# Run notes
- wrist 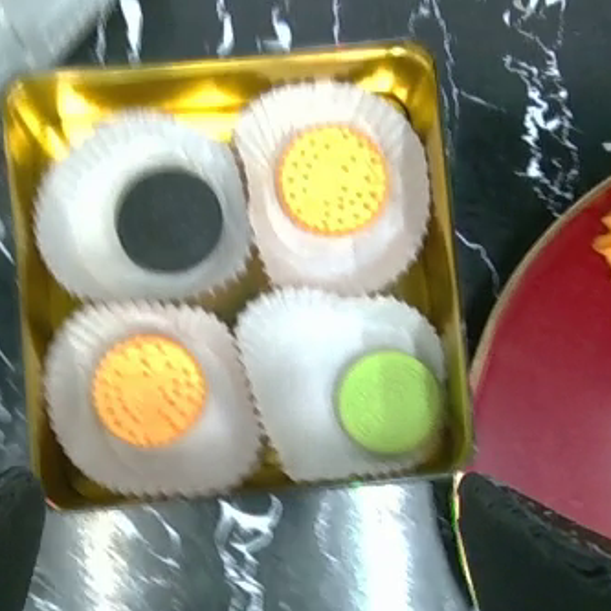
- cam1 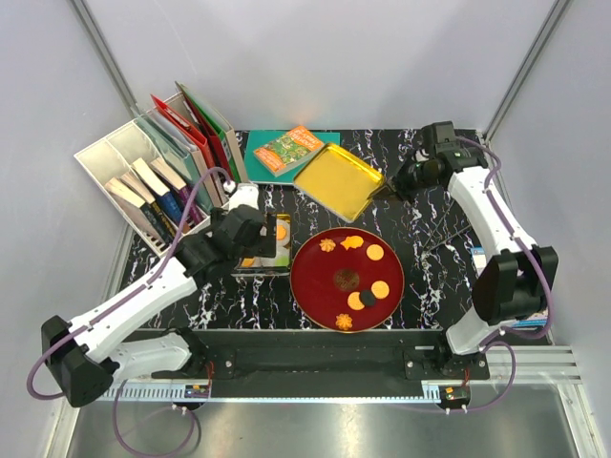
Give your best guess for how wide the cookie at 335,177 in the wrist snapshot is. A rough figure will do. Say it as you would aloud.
Five centimetres.
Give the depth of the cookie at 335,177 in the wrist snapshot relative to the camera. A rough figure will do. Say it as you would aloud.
Thirty-one centimetres.
